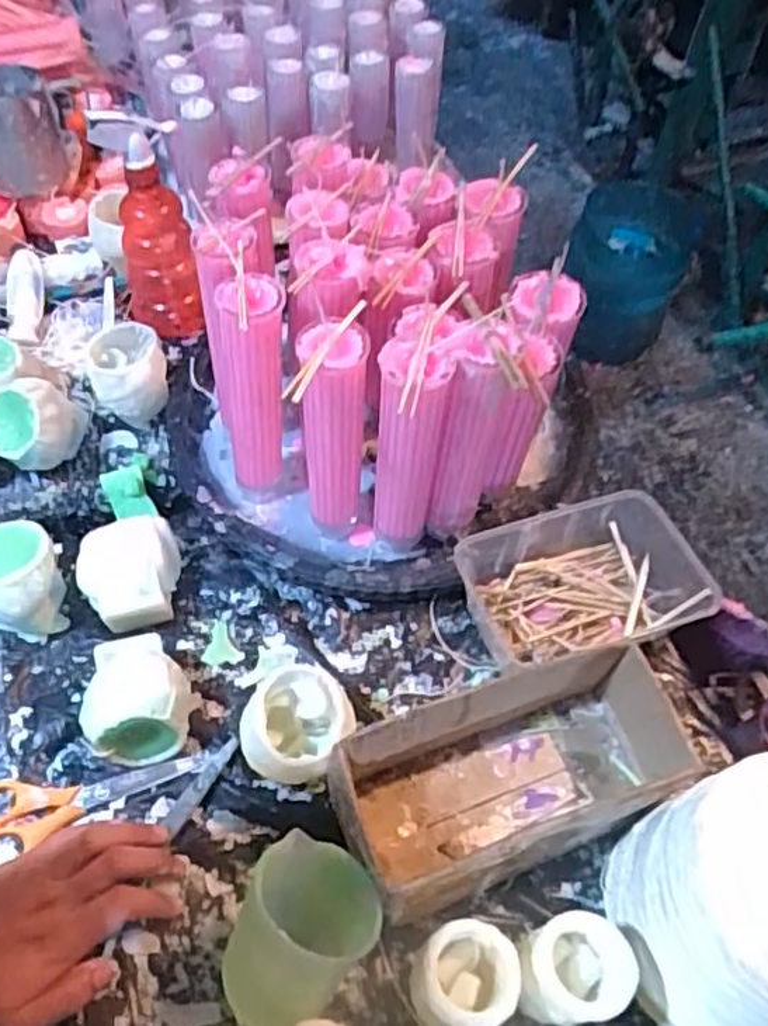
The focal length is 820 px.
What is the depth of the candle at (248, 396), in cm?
64.7
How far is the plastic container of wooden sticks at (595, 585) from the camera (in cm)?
62.7
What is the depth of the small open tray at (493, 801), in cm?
54.6
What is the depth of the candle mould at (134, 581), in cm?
64.9
